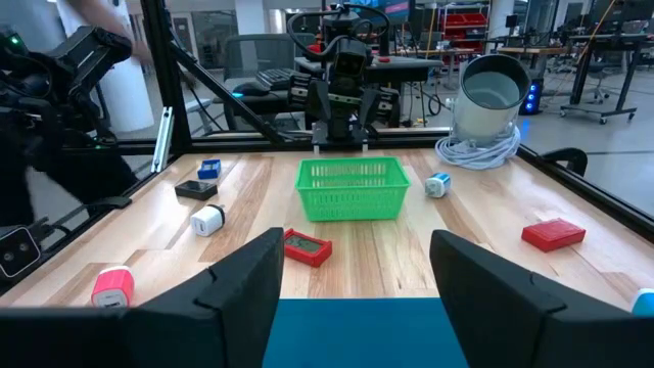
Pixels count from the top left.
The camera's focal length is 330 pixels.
Could you estimate how far the green tray at pixel (351,188) is from the camera?
0.422 meters
Would you mind estimating how wide the green tray at pixel (351,188) is?
0.137 meters
